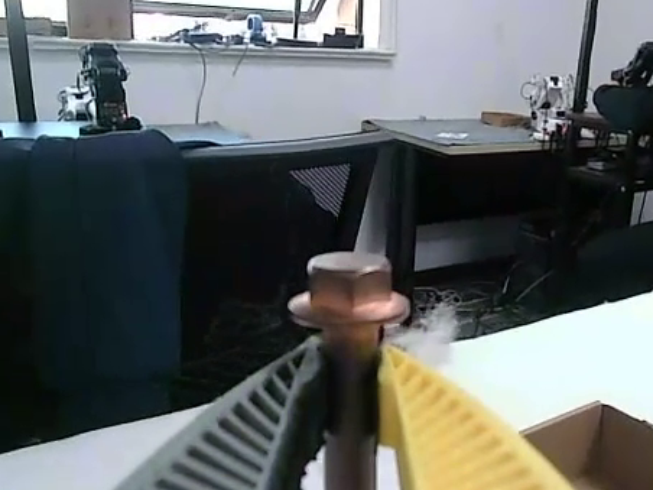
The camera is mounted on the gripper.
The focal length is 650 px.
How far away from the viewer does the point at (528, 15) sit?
The point at (528, 15) sits about 2.627 metres away.
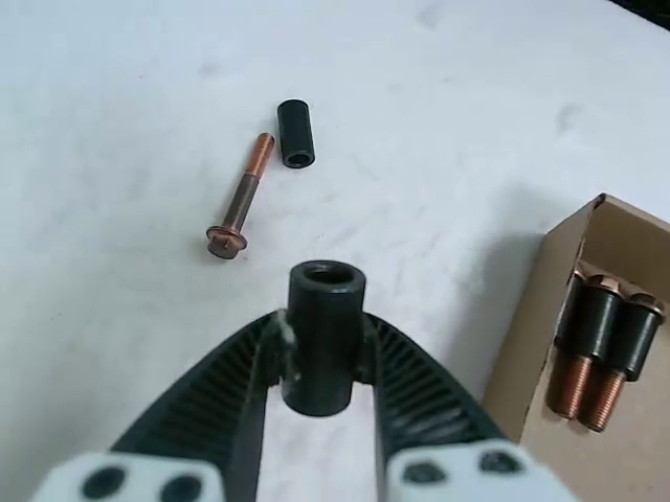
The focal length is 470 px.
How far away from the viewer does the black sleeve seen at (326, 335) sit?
The black sleeve seen at (326, 335) sits about 0.122 metres away.
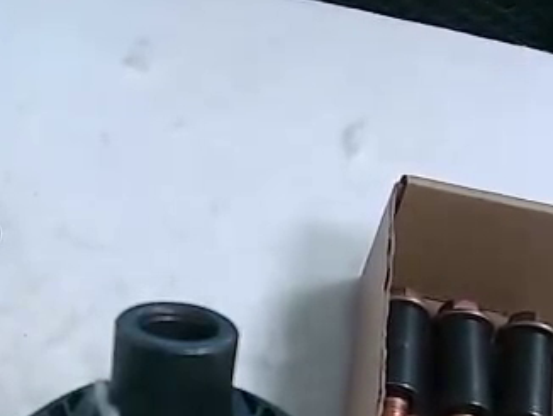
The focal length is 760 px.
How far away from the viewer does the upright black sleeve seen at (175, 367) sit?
The upright black sleeve seen at (175, 367) sits about 0.116 metres away.
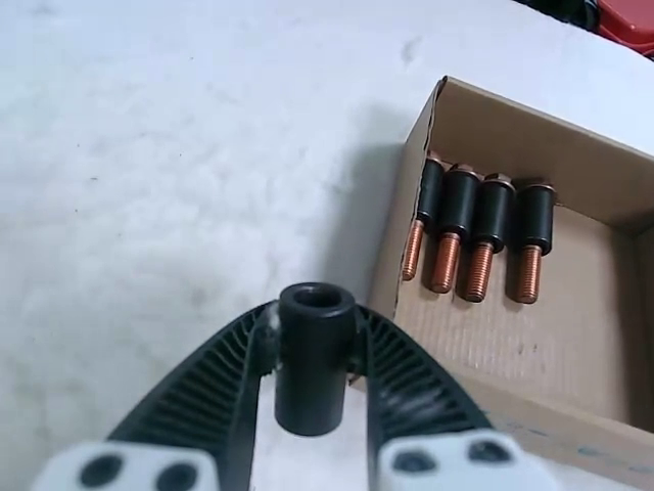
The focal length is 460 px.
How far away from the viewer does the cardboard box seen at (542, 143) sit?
The cardboard box seen at (542, 143) sits about 0.237 metres away.
